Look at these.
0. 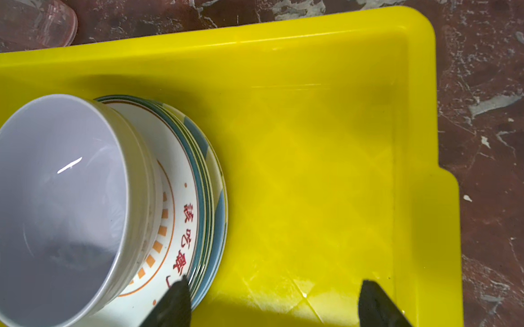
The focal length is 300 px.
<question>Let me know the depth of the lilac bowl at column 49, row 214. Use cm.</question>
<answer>27.4 centimetres</answer>
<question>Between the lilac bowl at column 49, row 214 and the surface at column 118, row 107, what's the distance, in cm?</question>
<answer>10.2 centimetres</answer>
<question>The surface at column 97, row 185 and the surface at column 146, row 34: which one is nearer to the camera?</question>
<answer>the surface at column 97, row 185</answer>
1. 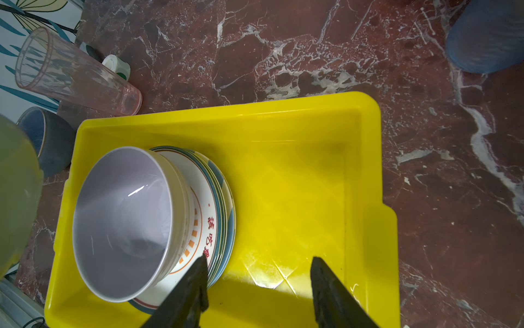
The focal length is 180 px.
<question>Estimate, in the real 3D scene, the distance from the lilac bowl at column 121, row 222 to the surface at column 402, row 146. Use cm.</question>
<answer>36.1 centimetres</answer>
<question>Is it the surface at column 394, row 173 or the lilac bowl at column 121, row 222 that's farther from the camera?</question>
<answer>the lilac bowl at column 121, row 222</answer>
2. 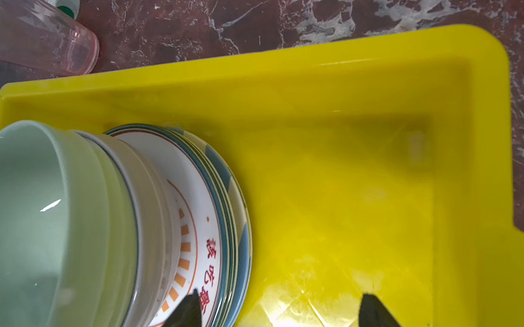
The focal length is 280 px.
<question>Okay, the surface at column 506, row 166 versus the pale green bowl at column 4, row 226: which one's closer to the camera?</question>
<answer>the surface at column 506, row 166</answer>
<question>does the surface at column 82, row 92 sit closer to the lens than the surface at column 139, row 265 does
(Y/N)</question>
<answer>N</answer>
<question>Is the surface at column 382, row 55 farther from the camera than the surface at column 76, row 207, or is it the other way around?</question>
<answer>the surface at column 76, row 207</answer>
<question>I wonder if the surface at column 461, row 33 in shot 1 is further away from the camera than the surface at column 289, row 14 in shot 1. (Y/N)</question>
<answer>N</answer>
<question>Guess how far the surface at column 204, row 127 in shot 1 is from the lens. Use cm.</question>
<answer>20.7 centimetres</answer>
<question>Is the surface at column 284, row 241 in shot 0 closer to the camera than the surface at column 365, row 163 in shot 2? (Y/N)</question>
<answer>N</answer>
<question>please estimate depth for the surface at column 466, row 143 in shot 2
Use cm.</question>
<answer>11.7 centimetres</answer>
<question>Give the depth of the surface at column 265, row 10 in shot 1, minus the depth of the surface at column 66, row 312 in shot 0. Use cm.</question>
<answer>7.3 centimetres</answer>
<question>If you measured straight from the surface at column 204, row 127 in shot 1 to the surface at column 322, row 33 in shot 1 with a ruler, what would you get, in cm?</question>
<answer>20.6 centimetres</answer>
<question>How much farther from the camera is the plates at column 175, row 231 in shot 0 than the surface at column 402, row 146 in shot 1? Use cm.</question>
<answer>5.4 centimetres</answer>
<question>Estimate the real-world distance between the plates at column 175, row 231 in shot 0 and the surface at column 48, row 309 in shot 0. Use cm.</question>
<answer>9.5 centimetres</answer>
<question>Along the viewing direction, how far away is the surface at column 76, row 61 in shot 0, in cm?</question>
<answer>22.9 centimetres</answer>
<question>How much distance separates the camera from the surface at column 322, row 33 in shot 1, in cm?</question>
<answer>25.8 centimetres</answer>
